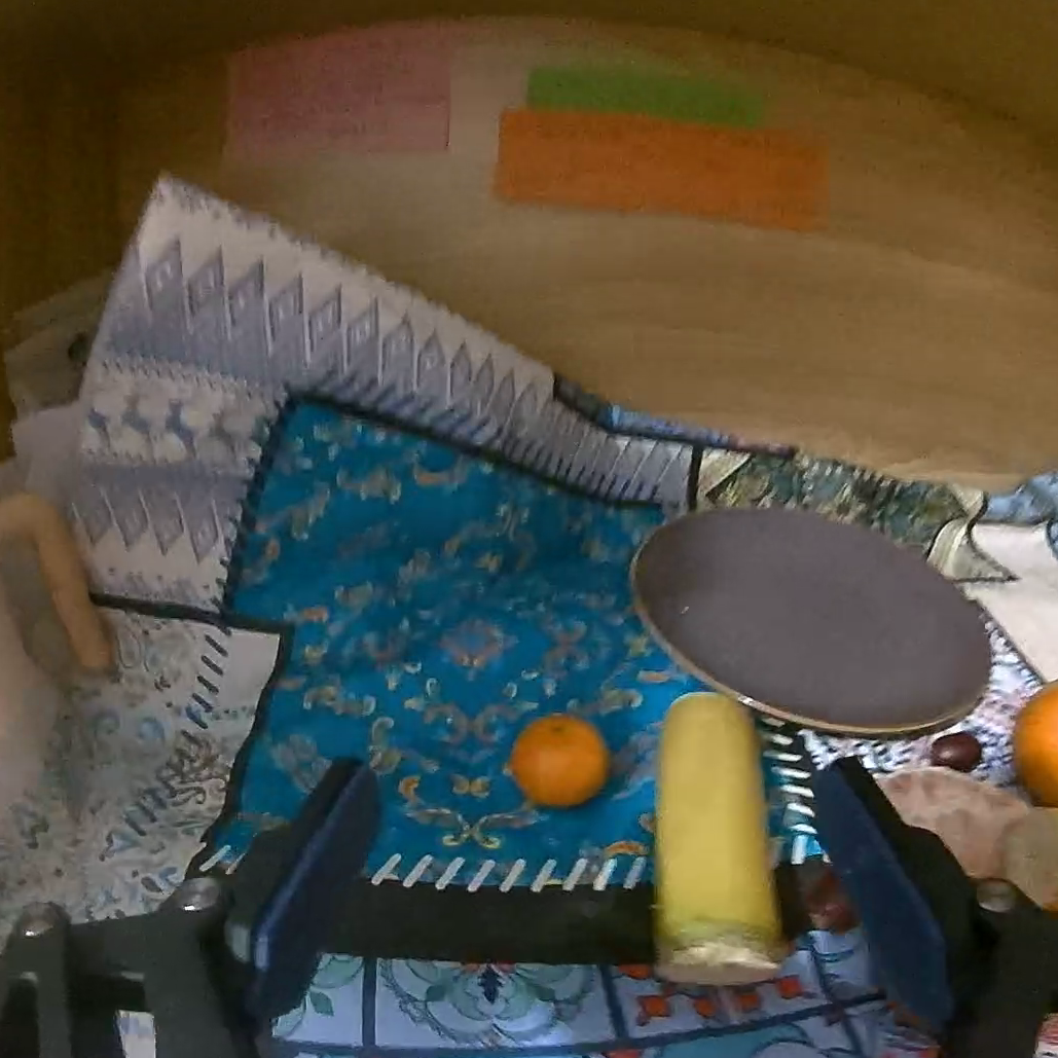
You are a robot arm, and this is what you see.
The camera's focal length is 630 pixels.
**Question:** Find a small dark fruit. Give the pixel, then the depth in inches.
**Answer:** (x=956, y=751), 9 inches

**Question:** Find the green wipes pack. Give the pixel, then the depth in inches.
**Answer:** I can't find the green wipes pack in this picture.

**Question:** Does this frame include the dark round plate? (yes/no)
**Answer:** Yes.

